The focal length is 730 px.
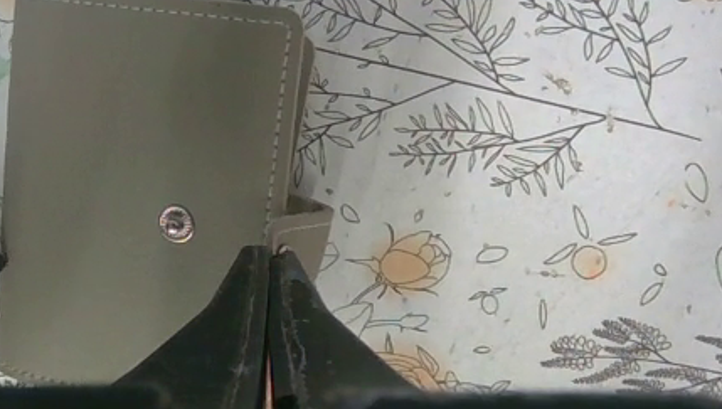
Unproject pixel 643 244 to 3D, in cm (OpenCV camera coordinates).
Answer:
(7.3, 1.0, 20.1)

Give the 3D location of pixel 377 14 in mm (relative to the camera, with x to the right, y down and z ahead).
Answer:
(4, -48, 185)

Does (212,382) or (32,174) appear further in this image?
(32,174)

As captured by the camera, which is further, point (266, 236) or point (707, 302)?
point (707, 302)

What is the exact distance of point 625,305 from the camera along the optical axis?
8.06 inches

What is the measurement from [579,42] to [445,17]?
0.03 metres

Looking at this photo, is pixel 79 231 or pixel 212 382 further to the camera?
pixel 79 231

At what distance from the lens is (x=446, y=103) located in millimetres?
191

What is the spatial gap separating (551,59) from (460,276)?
6.1cm

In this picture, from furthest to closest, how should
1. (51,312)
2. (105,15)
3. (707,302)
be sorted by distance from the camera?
(707,302)
(51,312)
(105,15)

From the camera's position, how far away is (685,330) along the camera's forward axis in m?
0.21

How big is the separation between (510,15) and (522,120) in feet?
0.09

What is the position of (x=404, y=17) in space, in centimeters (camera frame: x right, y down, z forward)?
(1.1, -4.8, 18.6)

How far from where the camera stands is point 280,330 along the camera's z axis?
0.10 m

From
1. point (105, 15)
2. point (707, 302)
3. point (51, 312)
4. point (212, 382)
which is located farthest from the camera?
point (707, 302)

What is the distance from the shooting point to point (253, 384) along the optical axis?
8.1 centimetres

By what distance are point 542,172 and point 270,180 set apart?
76 millimetres

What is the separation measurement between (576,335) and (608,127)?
0.06 metres

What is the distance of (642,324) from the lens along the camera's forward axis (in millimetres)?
206

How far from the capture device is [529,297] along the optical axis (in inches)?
8.01

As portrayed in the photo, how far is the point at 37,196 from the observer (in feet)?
0.58

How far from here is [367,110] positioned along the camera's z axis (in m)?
0.19
